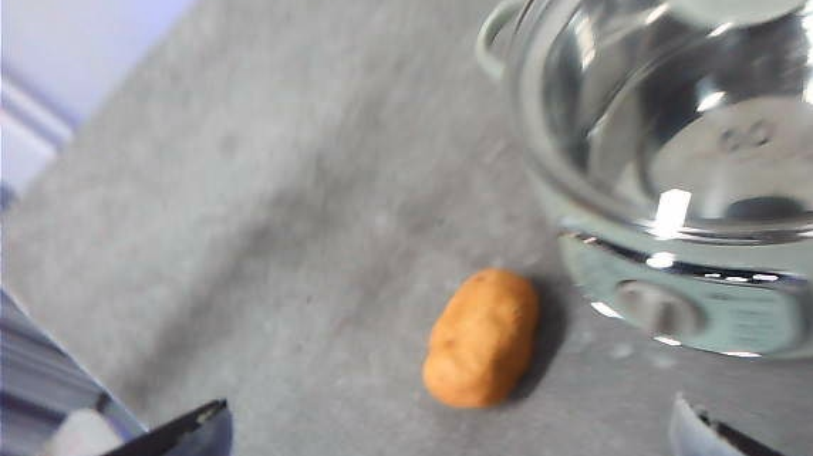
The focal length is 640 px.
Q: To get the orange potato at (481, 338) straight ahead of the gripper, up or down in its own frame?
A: down
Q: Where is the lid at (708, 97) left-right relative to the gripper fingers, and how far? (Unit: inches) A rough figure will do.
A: right 6in
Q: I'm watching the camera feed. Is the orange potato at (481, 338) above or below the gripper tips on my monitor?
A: above
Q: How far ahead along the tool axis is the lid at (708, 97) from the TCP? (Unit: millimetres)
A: 309mm
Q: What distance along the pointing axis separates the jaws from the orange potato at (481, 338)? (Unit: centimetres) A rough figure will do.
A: 22cm
